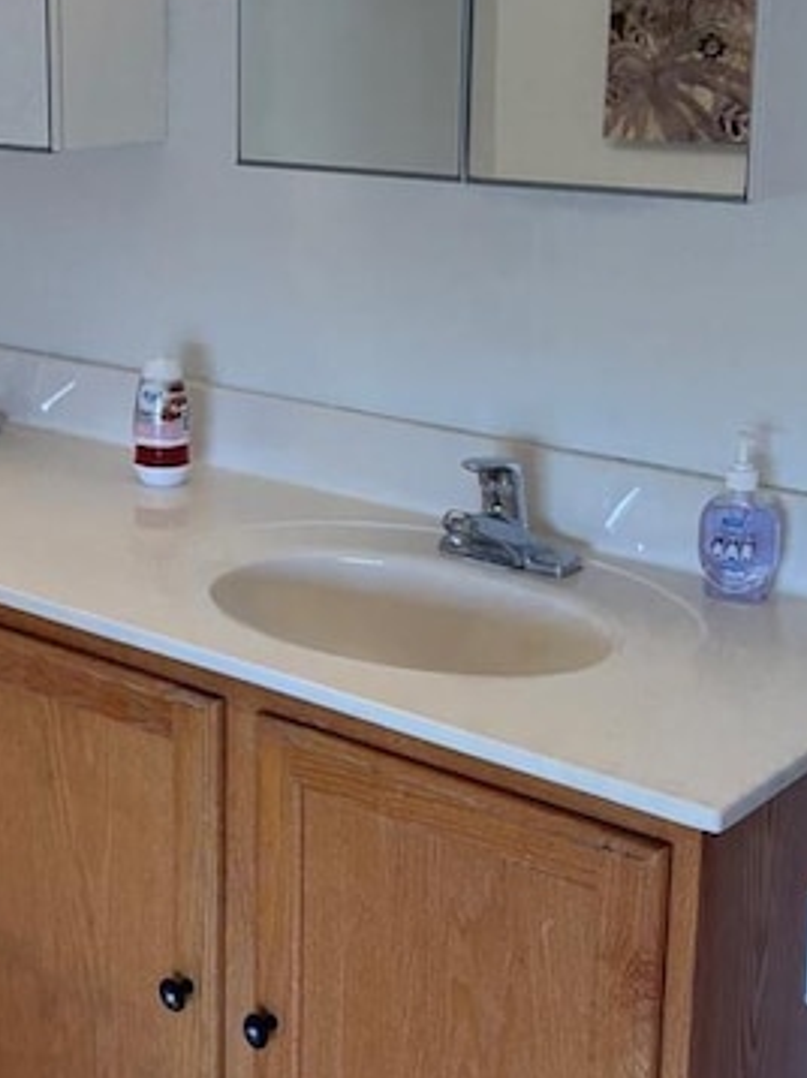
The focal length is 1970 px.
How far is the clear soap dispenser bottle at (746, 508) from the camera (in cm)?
192.9
